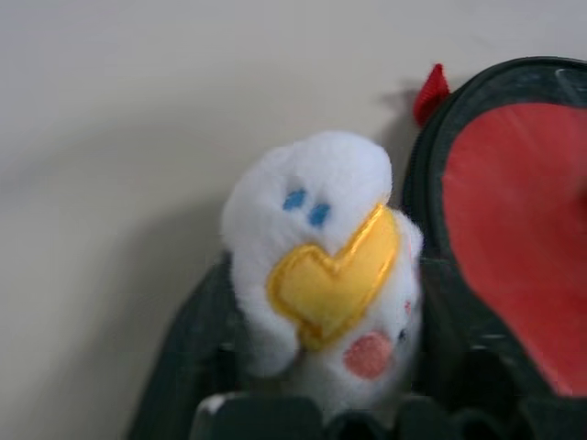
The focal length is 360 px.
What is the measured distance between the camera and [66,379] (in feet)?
0.28

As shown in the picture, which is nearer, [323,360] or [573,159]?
[323,360]

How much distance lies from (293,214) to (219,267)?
0.02 metres

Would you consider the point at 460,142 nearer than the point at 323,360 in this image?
No

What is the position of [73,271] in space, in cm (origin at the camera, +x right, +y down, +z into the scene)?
(-6.0, 1.3, 9.8)

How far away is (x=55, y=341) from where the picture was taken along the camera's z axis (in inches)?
3.51

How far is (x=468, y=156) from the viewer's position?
13.7 centimetres

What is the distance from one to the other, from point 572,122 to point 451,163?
0.247 feet

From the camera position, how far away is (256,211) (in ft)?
0.25

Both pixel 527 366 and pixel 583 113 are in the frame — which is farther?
pixel 583 113

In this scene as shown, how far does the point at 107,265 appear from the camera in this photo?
0.328 feet

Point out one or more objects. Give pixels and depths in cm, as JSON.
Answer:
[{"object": "small white-and-yellow plush toy", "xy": [321, 267], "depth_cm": 6.9}]

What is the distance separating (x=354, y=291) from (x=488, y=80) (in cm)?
12.3

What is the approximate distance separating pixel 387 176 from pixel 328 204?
0.02m

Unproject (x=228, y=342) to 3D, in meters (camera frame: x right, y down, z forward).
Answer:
(-0.012, 0.021, 0.065)

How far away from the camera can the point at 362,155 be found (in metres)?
0.08

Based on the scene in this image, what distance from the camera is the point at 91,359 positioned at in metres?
0.09

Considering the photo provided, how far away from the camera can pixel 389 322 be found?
7.0 cm
